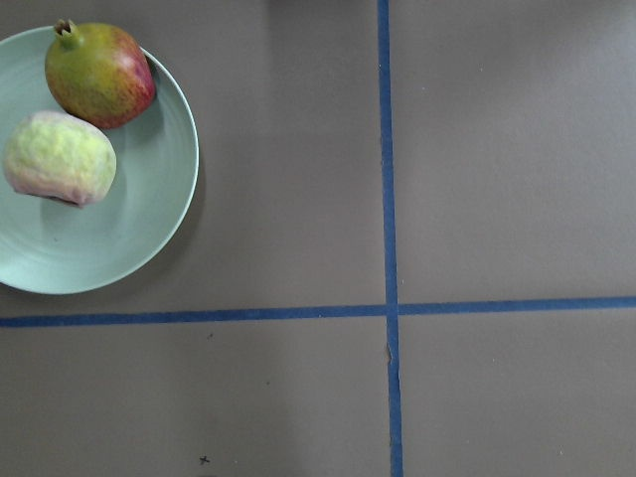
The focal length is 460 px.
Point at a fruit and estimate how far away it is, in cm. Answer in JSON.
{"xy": [100, 79], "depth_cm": 33.5}
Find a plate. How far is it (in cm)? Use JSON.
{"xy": [61, 248], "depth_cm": 39.7}
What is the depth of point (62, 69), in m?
0.335
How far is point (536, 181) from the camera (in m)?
0.413
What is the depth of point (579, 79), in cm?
41.6
